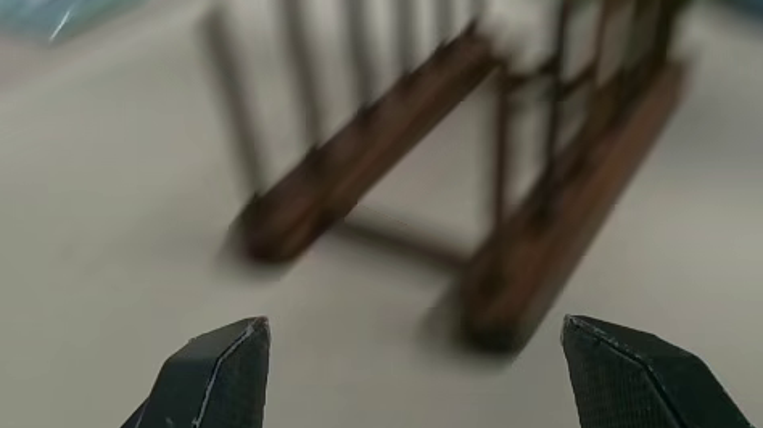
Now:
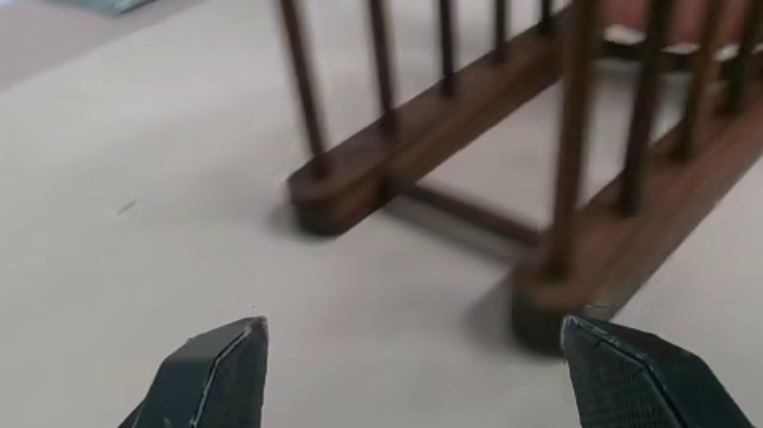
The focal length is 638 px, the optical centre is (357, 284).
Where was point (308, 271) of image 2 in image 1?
[263, 298]
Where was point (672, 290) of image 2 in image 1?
[599, 296]
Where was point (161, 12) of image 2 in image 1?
[95, 41]
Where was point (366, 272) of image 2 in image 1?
[318, 296]
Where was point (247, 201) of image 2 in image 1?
[198, 233]
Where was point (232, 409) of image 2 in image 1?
on the gripper
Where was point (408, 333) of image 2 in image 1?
[362, 353]
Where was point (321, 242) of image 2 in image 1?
[273, 269]
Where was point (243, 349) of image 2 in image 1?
on the gripper
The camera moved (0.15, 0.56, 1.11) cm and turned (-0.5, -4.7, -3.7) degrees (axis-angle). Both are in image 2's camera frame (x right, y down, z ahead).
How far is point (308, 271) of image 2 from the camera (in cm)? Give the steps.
Same point in image 1: (263, 298)
Lens distortion: small
With the camera's turn undone = (263, 298) rotated by (0.5, 4.7, 3.7) degrees = (315, 288)
Disparity in y = 288 - 271 = 17 px
Pixels from centre = 288 - 284 = 4 px
Depth = (focal length * move down - pixels from centre * move ahead) / disparity = (638 * 0.56 - 4 * 1.11) / 17 = (357.28 - 4.44) / 17 = 352.84 / 17 = 20.8 cm
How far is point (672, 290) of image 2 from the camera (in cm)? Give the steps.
Same point in image 1: (599, 296)
Lens distortion: small
With the camera's turn undone = (599, 296) rotated by (0.5, 4.7, 3.7) degrees = (660, 309)
Disparity in y = 309 - 290 = 19 px
Pixels from centre = 309 - 284 = 25 px
Depth = (focal length * move down - pixels from centre * move ahead) / disparity = (638 * 0.56 - 25 * 1.11) / 19 = (357.28 - 27.75) / 19 = 329.53 / 19 = 17.3 cm
